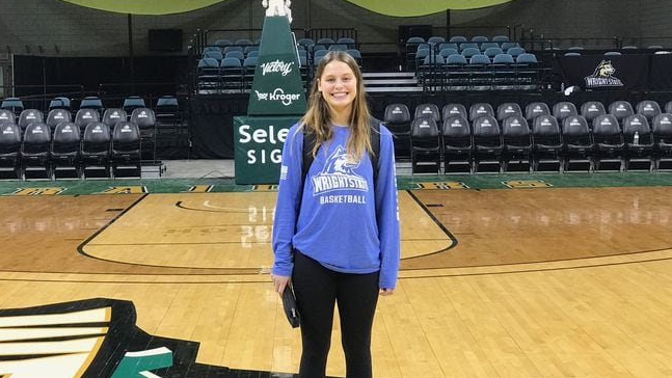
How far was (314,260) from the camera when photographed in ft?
10.8

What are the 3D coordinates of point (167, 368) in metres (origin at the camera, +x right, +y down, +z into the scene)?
(-0.89, 0.95, 4.74)

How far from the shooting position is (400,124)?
48.6ft

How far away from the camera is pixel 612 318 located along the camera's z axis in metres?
5.68

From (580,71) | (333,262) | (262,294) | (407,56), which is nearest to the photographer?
(333,262)

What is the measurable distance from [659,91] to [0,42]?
1598 cm

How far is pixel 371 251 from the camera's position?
330 cm

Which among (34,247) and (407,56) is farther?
(407,56)

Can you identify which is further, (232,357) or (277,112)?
(277,112)

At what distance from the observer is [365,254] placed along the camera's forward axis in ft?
10.8

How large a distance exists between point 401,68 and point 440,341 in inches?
613

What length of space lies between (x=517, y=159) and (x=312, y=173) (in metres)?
11.0

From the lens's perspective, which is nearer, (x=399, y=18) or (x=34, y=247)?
(x=34, y=247)

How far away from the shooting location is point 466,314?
19.1 feet

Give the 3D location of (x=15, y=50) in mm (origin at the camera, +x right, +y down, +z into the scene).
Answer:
(-8228, -3555, 22729)

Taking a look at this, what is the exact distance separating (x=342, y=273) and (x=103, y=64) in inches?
810

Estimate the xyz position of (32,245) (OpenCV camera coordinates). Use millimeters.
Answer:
(-2838, 530, 8315)

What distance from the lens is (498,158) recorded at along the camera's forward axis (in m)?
13.8

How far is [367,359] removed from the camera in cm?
343

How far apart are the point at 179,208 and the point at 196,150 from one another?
18.2ft

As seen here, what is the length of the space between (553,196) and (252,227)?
408cm

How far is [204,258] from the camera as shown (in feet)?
25.3

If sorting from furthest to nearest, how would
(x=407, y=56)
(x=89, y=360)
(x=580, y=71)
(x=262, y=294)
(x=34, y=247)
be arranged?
(x=407, y=56) → (x=580, y=71) → (x=34, y=247) → (x=262, y=294) → (x=89, y=360)
